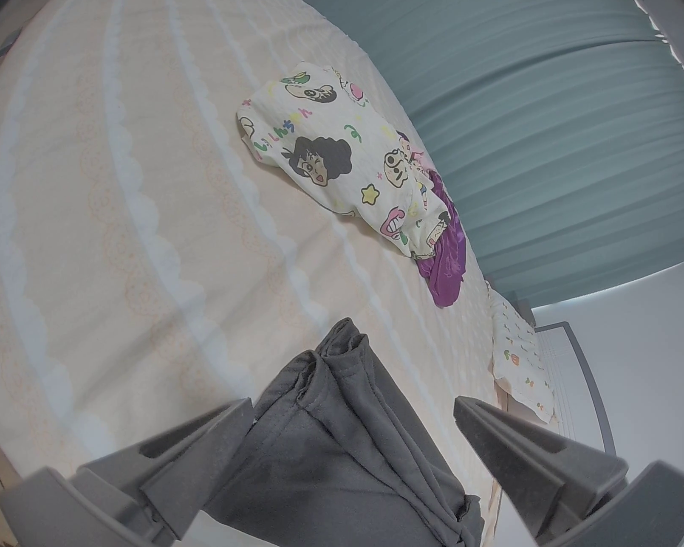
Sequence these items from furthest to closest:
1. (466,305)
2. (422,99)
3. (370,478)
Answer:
(422,99), (466,305), (370,478)

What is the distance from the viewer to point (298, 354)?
14.4 cm

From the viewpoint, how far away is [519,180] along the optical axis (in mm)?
1119

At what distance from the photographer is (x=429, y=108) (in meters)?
1.222

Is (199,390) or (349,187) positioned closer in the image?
(199,390)

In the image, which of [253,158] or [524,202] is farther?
[524,202]

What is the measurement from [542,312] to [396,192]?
171.6cm

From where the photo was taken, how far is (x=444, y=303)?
0.376 metres

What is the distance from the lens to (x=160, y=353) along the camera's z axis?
8.5 centimetres

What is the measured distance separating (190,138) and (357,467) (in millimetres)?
272

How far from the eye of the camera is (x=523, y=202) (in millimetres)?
1150

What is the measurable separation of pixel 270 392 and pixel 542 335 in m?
1.539

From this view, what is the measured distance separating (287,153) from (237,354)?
169 mm

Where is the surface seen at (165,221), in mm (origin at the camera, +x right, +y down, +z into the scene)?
(-100, -32, 106)

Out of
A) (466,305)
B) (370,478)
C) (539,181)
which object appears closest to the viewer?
(370,478)

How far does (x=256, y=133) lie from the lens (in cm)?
16.1

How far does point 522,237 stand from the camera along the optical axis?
1.232 m

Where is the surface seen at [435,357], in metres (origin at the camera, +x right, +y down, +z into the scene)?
(0.144, 0.128, 0.306)

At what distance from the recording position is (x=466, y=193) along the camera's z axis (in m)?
1.329

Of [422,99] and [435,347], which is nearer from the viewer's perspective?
[435,347]

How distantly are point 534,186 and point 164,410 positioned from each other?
1.763 meters

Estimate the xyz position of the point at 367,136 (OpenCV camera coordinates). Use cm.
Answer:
(2.4, -13.7, 20.1)

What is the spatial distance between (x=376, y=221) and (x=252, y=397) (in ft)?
0.659
